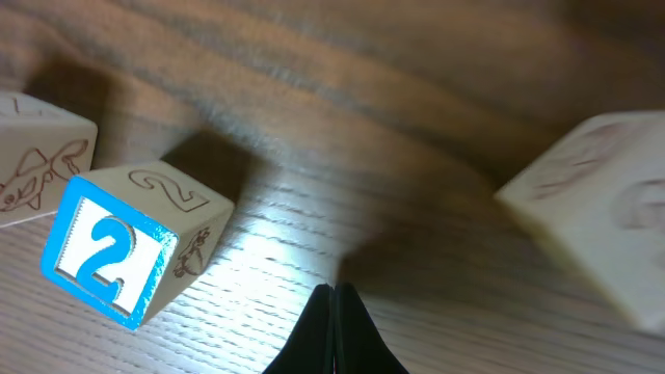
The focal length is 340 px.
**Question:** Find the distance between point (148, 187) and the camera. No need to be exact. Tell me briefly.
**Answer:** Looking through the camera, point (148, 187) is about 9cm away.

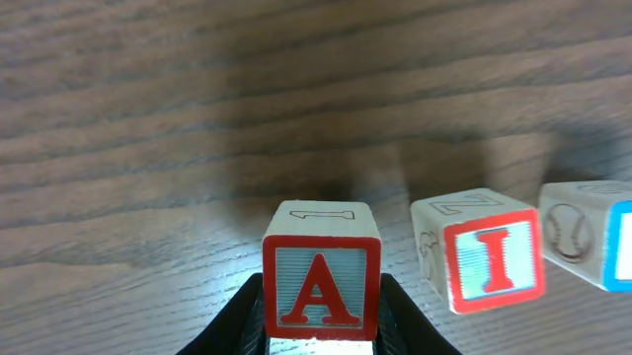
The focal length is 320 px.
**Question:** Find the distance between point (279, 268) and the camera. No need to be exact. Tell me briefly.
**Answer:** Looking through the camera, point (279, 268) is about 8cm away.

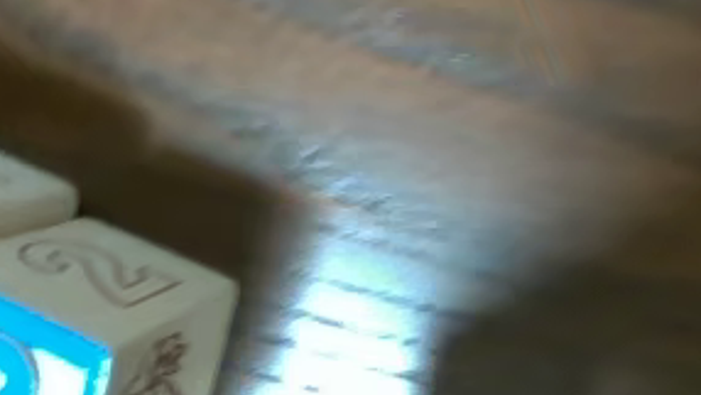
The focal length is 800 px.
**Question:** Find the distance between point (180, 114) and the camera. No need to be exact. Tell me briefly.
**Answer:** Looking through the camera, point (180, 114) is about 12cm away.

